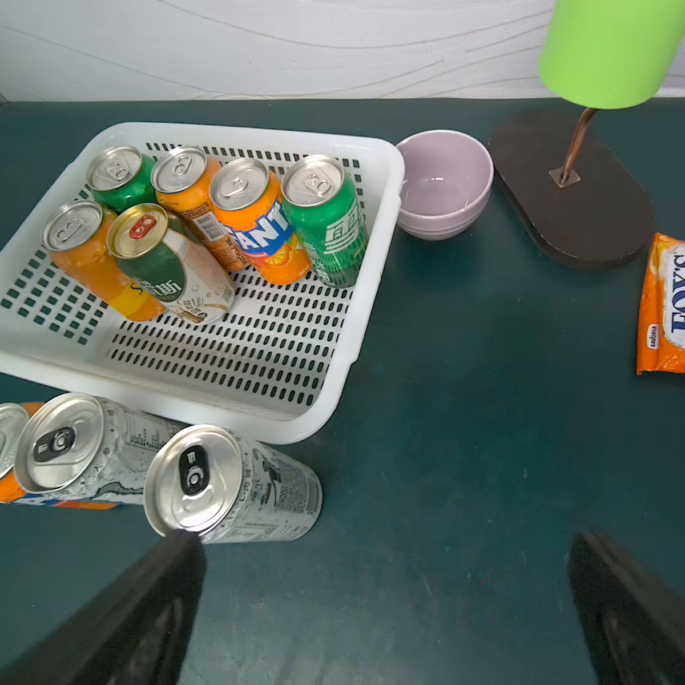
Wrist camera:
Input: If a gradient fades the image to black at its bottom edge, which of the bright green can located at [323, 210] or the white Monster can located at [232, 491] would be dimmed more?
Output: the white Monster can
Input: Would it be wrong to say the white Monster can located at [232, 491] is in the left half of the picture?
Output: no
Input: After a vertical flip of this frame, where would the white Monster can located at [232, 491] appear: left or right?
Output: left
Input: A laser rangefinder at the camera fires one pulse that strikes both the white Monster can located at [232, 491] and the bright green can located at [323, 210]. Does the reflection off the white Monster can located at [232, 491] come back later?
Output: no
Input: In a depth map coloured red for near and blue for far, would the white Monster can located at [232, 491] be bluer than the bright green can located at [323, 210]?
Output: no
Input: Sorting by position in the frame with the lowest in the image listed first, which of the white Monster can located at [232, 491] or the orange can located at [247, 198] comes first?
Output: the white Monster can
